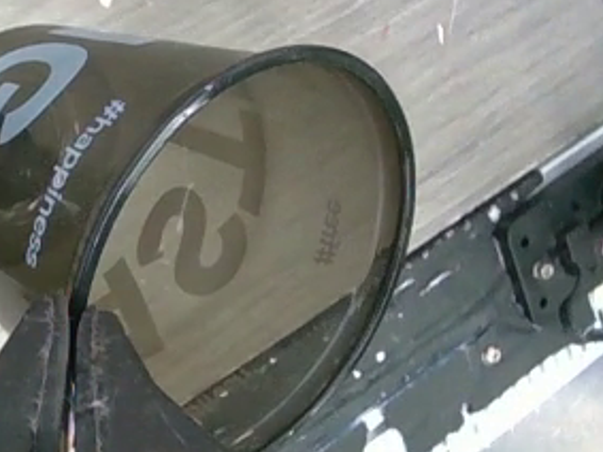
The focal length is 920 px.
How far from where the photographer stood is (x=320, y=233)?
200mm

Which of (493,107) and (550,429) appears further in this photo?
(550,429)

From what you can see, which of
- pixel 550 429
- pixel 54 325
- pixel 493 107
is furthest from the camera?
pixel 550 429

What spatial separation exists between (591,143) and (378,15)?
0.171m

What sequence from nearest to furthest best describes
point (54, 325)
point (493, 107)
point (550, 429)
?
1. point (54, 325)
2. point (493, 107)
3. point (550, 429)

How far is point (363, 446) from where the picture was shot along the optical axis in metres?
0.513

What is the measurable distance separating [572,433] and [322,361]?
0.451 meters

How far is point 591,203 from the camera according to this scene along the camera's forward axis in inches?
22.42

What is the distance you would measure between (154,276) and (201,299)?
1.1 centimetres

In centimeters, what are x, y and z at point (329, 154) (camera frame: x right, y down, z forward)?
(0.5, -1.5, 19.4)

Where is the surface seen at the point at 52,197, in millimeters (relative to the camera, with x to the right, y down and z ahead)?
(-41, -5, 149)

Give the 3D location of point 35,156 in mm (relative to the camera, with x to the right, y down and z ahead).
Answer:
(-46, -12, 156)

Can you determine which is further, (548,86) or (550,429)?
(550,429)

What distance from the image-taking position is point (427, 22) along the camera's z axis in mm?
492

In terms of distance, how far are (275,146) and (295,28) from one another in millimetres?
262

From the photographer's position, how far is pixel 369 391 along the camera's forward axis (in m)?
0.512

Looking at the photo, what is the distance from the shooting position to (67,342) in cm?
12.0

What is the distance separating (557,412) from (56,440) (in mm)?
543

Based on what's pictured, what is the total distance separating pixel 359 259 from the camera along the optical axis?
19.8cm

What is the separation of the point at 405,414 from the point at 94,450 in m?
0.455

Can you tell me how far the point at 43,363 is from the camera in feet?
0.355

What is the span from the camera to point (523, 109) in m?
0.540
